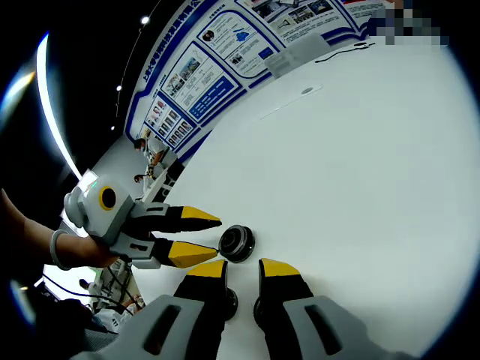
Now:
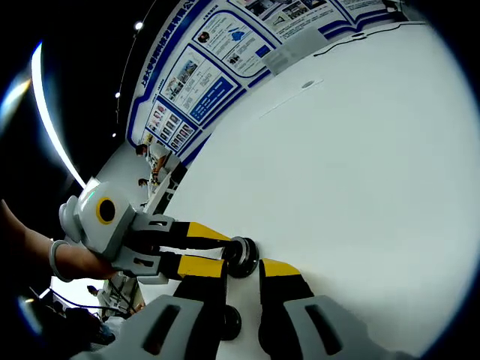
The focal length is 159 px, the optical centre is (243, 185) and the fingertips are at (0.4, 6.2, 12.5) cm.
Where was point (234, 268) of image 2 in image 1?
[233, 253]
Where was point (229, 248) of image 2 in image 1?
[228, 238]
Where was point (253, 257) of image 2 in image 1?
[249, 243]
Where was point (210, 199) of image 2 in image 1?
[209, 194]
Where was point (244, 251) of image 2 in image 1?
[242, 238]
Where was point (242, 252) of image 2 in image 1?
[240, 239]
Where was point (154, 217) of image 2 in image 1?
[151, 205]
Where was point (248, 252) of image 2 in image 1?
[245, 239]
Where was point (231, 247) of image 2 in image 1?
[231, 234]
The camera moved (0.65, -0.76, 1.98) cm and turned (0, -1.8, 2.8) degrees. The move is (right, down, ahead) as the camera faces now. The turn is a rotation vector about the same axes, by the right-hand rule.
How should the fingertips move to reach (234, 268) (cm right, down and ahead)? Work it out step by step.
Same point in image 1: (233, 253)
Lens distortion: too large to triangulate
Depth by eye ≈ 13.6 cm
Right of the camera ≈ -0.8 cm
Down from the camera ≈ 7.8 cm
From the fingertips = (right, down, depth) - fingertips = (-0.8, 7.8, 13.6) - (0.4, 6.2, 12.5) = (-1.2, 1.6, 1.1) cm
Would closing now pinch that exact spot? maybe
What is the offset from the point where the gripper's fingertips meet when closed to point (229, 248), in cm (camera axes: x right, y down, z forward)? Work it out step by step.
Same point in image 1: (228, 238)
Lens distortion: too large to triangulate
Depth by eye ≈ 15.2 cm
Right of the camera ≈ -1.3 cm
Down from the camera ≈ 6.4 cm
From the fingertips = (right, down, depth) - fingertips = (-1.3, 6.4, 15.2) - (0.4, 6.2, 12.5) = (-1.7, 0.2, 2.7) cm
Would closing now pinch that exact spot? no
